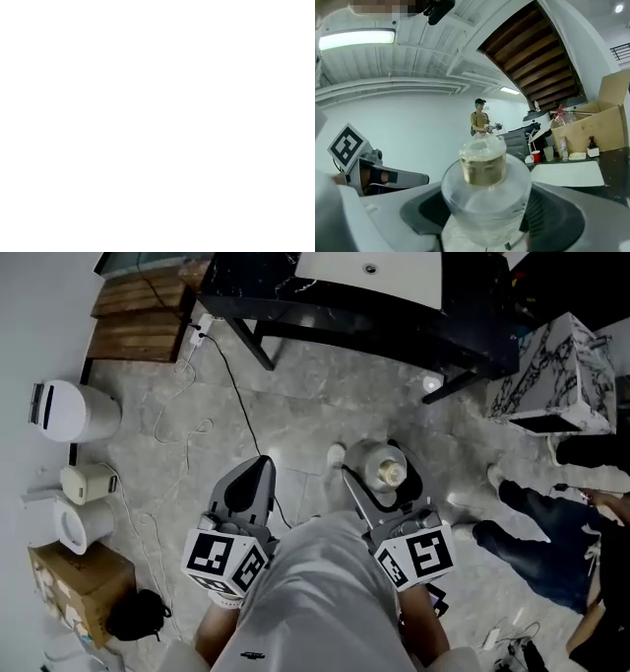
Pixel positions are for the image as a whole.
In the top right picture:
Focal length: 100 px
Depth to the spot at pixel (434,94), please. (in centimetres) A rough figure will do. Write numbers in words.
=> Two hundred forty-seven centimetres
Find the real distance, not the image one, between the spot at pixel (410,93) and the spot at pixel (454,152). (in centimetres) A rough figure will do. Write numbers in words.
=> One hundred seventy-seven centimetres
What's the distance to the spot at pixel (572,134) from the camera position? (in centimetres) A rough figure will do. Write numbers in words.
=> Forty-nine centimetres
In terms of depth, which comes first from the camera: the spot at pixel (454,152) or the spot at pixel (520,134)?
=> The spot at pixel (520,134)
